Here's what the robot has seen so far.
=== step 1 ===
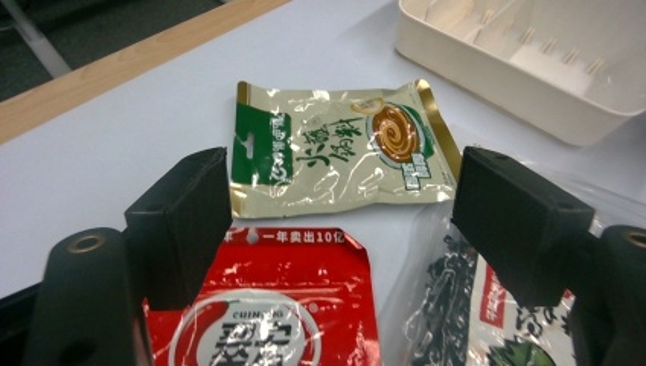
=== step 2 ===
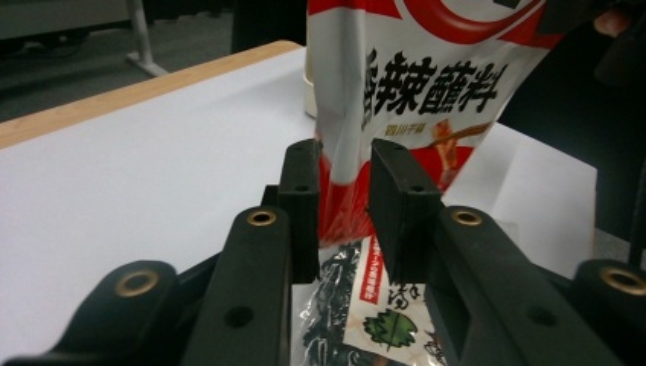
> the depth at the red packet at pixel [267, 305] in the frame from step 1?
Estimated at 20.4 centimetres.
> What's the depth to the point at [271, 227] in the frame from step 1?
The depth is 22.7 centimetres.
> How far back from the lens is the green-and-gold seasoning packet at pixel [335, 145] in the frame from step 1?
The depth is 27.4 centimetres.
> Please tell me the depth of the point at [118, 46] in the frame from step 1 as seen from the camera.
Its depth is about 135.3 centimetres.
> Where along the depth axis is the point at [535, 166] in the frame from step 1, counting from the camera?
Depth: 28.4 centimetres.
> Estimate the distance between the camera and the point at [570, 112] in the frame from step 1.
Somewhere near 27.4 centimetres.
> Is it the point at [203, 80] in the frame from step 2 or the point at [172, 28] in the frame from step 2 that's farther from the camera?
Looks like the point at [172, 28] in the frame from step 2.
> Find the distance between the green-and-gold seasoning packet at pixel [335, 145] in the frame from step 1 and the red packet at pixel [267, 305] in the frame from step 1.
My estimate is 13.5 centimetres.
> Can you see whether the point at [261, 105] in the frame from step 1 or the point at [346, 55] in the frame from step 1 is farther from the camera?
The point at [346, 55] in the frame from step 1 is further.
